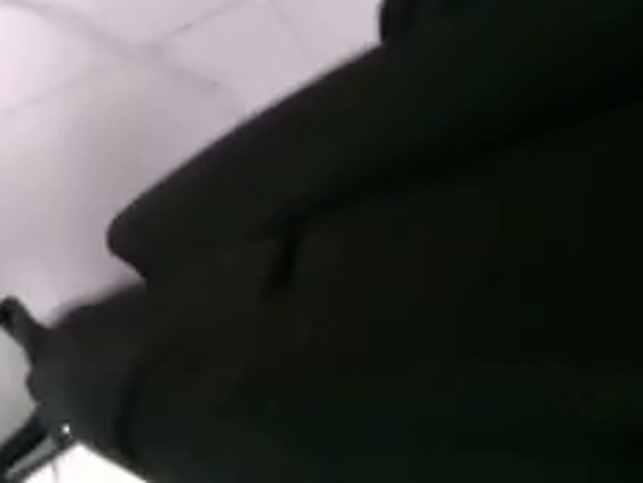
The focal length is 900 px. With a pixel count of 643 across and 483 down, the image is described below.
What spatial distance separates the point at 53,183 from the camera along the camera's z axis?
75.9 centimetres

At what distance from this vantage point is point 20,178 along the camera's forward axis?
75.1 cm

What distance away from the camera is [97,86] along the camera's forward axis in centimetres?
78.7

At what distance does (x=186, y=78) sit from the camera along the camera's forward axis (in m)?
0.813

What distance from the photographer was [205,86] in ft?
2.682

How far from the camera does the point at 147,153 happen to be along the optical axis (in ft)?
2.588

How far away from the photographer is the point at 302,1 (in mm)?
863

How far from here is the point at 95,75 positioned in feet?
2.587
